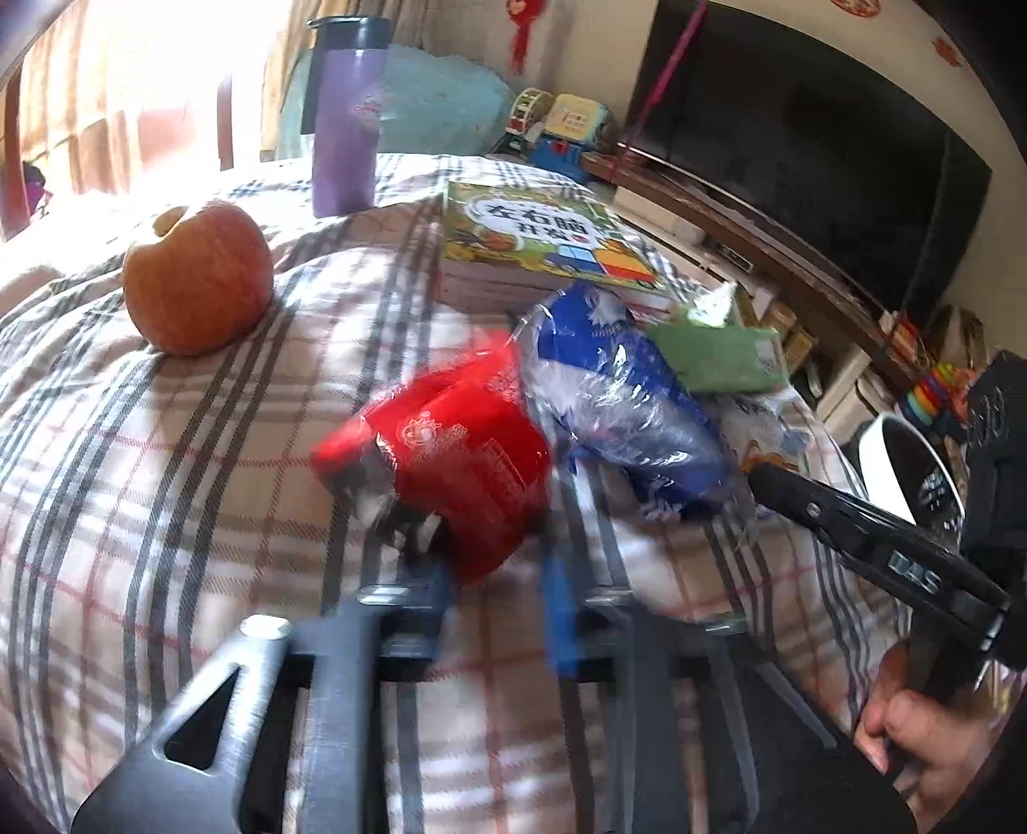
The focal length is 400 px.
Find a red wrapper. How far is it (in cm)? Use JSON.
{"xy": [465, 453], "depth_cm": 10.1}
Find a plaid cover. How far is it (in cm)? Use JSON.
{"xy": [165, 508], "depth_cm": 11.2}
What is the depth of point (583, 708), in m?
0.100
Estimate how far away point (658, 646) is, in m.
0.063
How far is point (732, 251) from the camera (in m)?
0.978
